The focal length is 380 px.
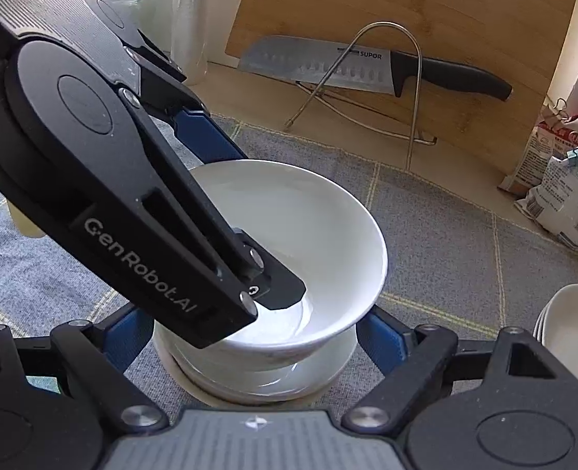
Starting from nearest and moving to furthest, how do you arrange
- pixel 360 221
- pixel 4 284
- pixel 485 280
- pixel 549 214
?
pixel 360 221
pixel 4 284
pixel 485 280
pixel 549 214

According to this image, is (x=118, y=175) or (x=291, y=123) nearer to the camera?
(x=118, y=175)

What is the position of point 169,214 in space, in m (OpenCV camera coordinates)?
(-0.027, -0.005, 0.084)

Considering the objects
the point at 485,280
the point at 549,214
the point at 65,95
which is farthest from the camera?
the point at 549,214

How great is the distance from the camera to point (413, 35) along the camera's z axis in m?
0.348

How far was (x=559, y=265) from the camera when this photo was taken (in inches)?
14.46

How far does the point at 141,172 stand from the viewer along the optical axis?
80mm

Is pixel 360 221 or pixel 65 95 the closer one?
pixel 65 95

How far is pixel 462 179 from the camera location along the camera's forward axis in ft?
1.414

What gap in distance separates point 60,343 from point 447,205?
1.282ft

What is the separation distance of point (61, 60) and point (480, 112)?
39.3 centimetres

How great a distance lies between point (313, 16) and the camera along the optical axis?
369 millimetres

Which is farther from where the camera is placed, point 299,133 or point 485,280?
point 299,133

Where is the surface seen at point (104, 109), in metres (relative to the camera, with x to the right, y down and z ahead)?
(-0.043, -0.030, 0.080)

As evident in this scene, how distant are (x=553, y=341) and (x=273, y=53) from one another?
40.5 cm

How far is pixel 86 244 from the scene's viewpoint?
69 millimetres

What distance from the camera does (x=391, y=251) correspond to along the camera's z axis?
331 millimetres

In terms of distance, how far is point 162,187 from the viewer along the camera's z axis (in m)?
0.085

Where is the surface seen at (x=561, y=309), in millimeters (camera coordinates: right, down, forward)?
(245, 69, 277)

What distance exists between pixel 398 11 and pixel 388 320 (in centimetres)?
35.1

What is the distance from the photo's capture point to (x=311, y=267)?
0.587 feet

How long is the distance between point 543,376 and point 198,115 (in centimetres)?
17.0

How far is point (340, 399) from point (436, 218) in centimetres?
21.8
